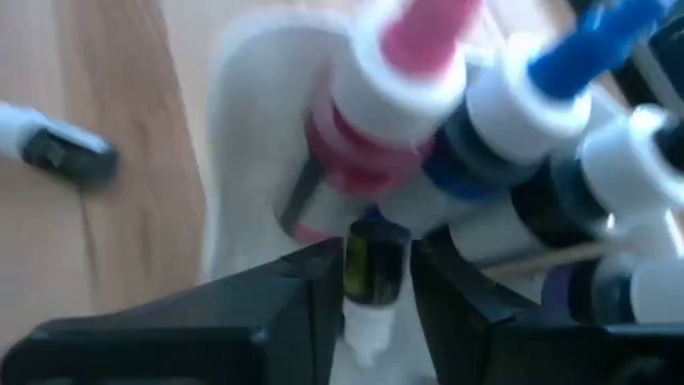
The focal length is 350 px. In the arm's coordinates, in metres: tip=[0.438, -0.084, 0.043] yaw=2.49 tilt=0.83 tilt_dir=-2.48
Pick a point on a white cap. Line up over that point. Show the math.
White cap: pixel (369, 321)
Going straight down, the gripper lands at: (381, 251)
Gap right in the image ≈ 0.003 m
Gap up in the image ≈ -0.019 m
Image right, in the arm's axes = (cos(yaw), sin(yaw)) = (cos(2.49), sin(2.49)) = (-0.795, 0.606)
Image up, in the arm's axes = (-sin(yaw), cos(yaw)) = (-0.606, -0.795)
Move = gap right × image right + gap up × image up = 0.003 × (-0.795, 0.606) + (-0.019) × (-0.606, -0.795) = (0.009, 0.017) m
Target = tip + move = (0.438, -0.084) + (0.009, 0.017) = (0.447, -0.067) m
Distance to move = √(0.009² + 0.017²) = 0.019 m
Lined up to begin with (within 0.02 m)? 0.019 < 0.02, so yes
